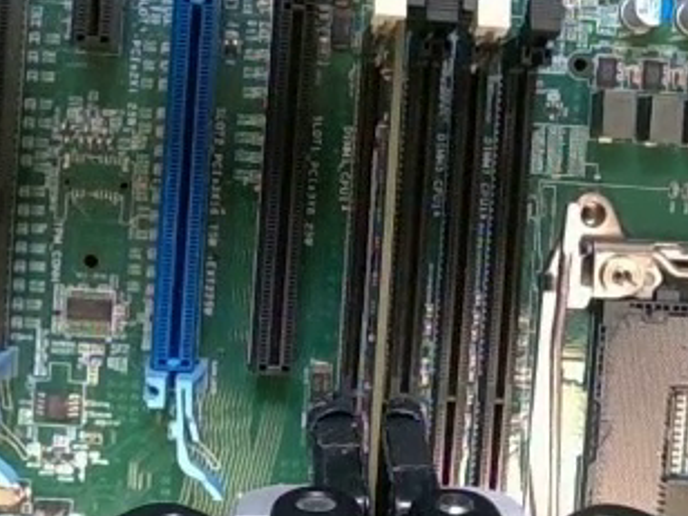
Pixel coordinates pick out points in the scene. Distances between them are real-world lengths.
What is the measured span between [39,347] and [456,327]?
89 mm

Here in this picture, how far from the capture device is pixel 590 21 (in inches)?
7.52

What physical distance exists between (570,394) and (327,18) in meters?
0.097

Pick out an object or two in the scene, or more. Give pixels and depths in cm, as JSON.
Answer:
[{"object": "ram", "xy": [380, 204], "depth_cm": 18.9}, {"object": "green motherboard", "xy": [83, 204], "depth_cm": 18.4}]

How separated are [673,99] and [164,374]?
0.122 metres

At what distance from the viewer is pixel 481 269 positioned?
7.55 inches

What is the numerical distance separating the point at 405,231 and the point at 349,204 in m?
0.013

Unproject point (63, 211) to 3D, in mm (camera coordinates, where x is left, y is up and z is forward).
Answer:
(60, 10, 184)

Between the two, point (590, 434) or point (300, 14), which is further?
point (590, 434)

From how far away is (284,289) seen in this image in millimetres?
184

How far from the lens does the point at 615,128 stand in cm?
18.9

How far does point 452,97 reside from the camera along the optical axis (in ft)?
0.614

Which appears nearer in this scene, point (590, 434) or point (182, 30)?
point (182, 30)

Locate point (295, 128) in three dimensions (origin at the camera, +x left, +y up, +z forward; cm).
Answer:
(1.0, 2.7, 18.2)

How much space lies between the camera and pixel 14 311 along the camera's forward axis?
0.607 feet

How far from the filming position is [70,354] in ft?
0.614

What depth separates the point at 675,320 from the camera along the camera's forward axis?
19.7 cm
